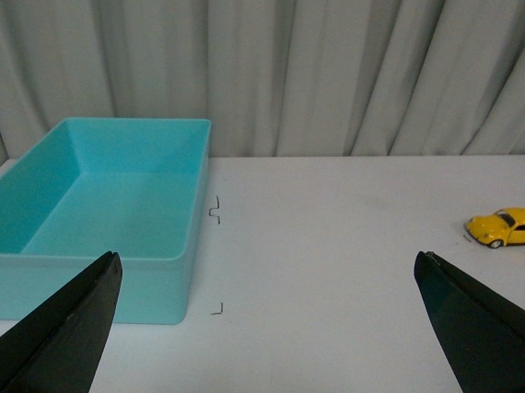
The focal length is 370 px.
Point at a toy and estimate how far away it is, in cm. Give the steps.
Location: (499, 229)
Edges: (494, 213), (498, 246)
Apparent size = √((498 - 494)² + (246 - 213)²) = 33 px
Physical size ≈ 4.3 cm
Distance from the camera = focal length · physical size / apparent size = 370 · 4.3 / 33 = 48.2 cm
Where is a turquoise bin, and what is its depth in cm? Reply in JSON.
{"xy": [104, 185], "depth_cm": 59.6}
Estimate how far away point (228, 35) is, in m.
0.539
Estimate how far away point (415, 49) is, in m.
0.577
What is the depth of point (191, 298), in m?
0.405
